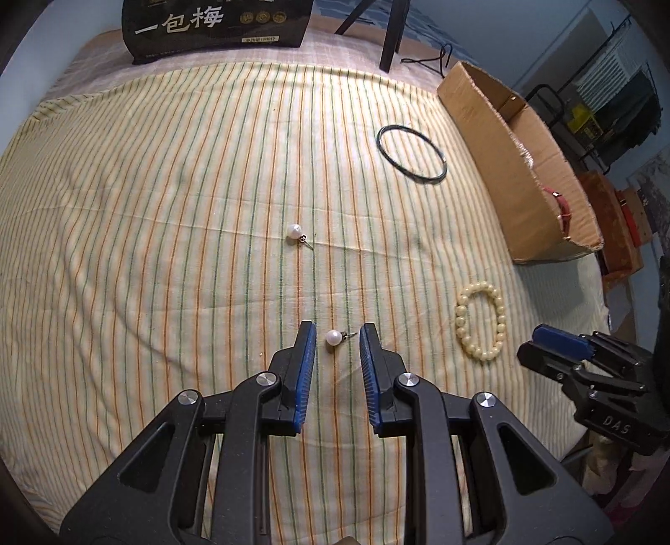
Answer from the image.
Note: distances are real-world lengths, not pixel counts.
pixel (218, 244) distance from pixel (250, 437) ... 111 mm
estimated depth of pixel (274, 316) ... 134 mm
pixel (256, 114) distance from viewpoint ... 177 mm
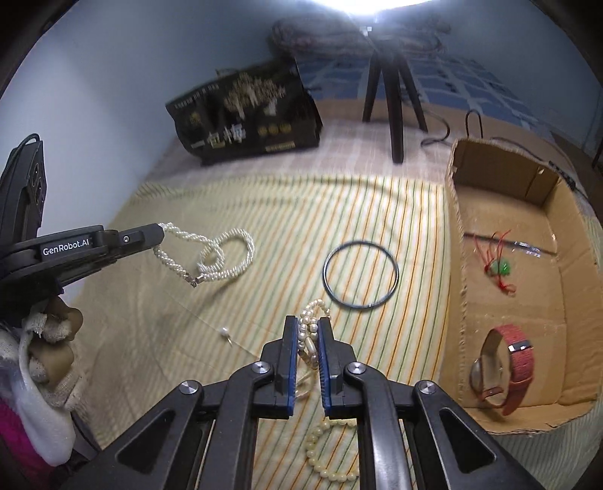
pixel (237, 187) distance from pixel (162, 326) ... 210 mm
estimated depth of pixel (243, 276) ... 235 mm
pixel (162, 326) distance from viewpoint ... 228 mm
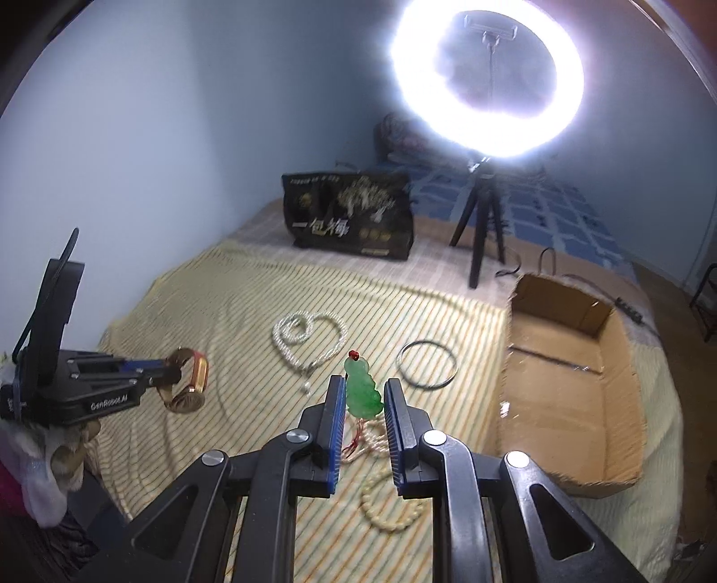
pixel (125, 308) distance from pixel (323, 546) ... 528 mm
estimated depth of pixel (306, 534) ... 174 mm
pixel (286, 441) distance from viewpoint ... 74 mm
